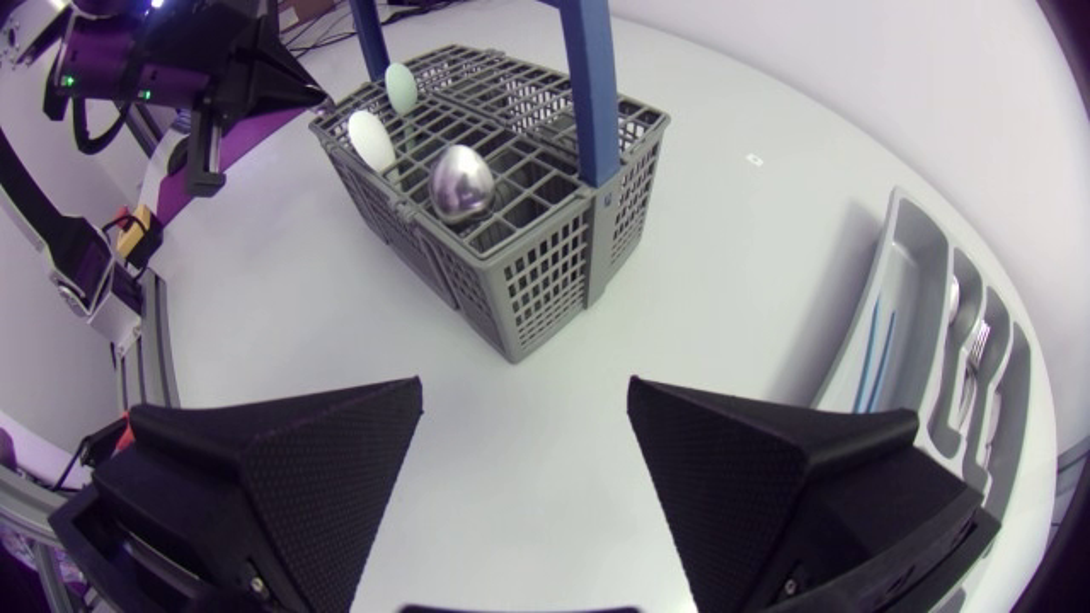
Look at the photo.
Quick one: in the image, is the pale green spoon at pixel (401, 79) down or up from the metal spoon at pixel (462, 177)?
A. down
B. up
B. up

Is the metal spoon at pixel (462, 177) too wide to fit between the fingers when they open to 4 centimeters?
A. No
B. Yes
A. No

Imagine sliding the pale green spoon at pixel (401, 79) to where the white spoon at pixel (370, 137) is: how far left/right, up/down and forward/back does it go, by the camera's axes?
A. 0.2 centimeters to the left, then 5.4 centimeters up, then 3.2 centimeters back
B. 0.2 centimeters to the left, then 5.4 centimeters down, then 3.2 centimeters back
B. 0.2 centimeters to the left, then 5.4 centimeters down, then 3.2 centimeters back

